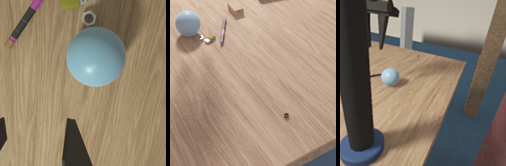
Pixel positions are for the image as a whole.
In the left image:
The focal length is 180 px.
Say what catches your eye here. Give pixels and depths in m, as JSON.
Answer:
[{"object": "pencil", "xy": [23, 23], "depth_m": 0.219}, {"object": "plug", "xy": [71, 4], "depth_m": 0.212}, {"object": "ball", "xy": [96, 56], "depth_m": 0.176}, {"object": "nut", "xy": [94, 18], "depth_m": 0.219}]

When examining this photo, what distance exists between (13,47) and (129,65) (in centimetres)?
15.5

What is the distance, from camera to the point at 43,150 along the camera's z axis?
0.954ft

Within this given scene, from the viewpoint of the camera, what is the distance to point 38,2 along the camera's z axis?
0.212 metres

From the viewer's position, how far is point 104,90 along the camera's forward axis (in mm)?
258

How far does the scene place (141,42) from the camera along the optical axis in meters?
0.237

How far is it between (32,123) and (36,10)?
0.160 meters

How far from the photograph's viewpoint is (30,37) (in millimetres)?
233

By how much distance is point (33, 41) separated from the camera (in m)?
0.235

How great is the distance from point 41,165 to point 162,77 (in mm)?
232

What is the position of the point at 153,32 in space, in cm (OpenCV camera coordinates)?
(9.0, -6.3, 23.4)

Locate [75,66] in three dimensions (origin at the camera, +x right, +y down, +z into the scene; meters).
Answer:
(-0.007, -0.017, 0.187)

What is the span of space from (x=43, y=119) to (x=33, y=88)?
0.167 feet

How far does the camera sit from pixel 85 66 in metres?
0.181

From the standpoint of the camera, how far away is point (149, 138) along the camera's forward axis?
0.938ft

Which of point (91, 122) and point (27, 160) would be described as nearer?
point (91, 122)
